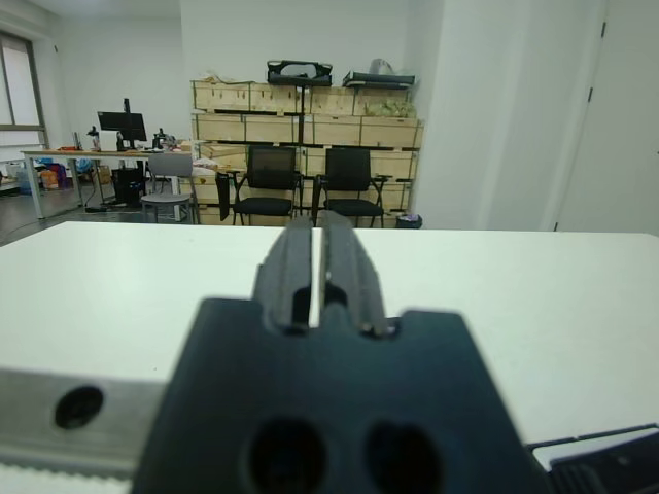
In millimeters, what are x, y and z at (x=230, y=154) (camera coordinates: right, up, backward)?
(-803, 900, -2899)

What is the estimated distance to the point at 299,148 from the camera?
9.423 ft

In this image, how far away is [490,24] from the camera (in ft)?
7.10

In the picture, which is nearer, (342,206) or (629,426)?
(629,426)

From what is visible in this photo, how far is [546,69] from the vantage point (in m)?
2.17

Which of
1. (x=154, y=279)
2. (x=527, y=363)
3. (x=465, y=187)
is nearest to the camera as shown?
(x=527, y=363)

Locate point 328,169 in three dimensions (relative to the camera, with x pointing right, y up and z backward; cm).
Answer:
(13.1, 70.8, -269.5)

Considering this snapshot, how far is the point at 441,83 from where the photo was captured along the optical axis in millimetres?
2365

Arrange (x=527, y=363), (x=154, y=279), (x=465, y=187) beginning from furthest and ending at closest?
(x=465, y=187)
(x=154, y=279)
(x=527, y=363)

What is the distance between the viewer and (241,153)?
9.520ft

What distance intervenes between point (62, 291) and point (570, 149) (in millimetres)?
3043

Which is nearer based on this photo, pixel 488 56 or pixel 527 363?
pixel 527 363

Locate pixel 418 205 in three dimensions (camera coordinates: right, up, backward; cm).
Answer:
(94.9, 39.7, -276.1)

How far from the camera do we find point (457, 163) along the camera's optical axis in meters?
2.55

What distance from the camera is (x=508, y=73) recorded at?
2259mm

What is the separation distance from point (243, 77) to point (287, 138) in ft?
2.43

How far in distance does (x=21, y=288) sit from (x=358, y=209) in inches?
87.83

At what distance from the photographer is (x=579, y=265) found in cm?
52.4

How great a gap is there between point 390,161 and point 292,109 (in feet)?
3.38

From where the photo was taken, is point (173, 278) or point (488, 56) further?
point (488, 56)

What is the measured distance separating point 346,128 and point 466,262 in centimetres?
254.8

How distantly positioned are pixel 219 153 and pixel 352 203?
54.61 inches

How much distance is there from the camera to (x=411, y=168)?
281.6cm
